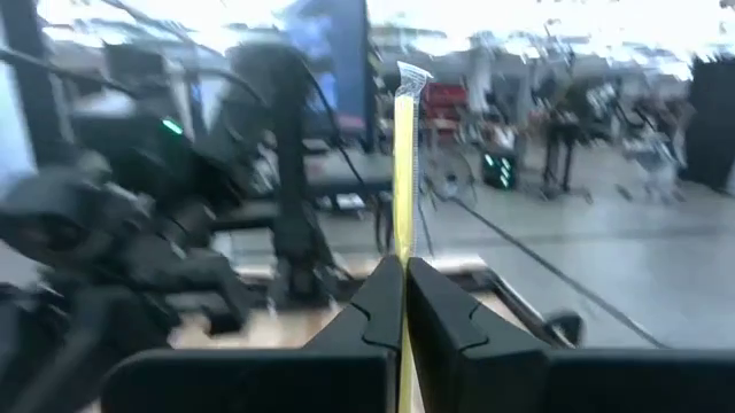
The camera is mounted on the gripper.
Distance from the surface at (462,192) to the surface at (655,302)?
roughly 246 centimeters
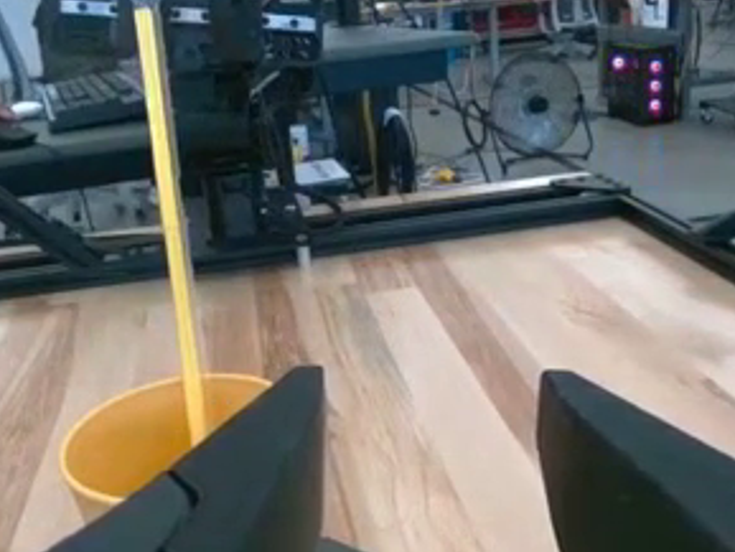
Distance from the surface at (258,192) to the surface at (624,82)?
roughly 463 centimeters
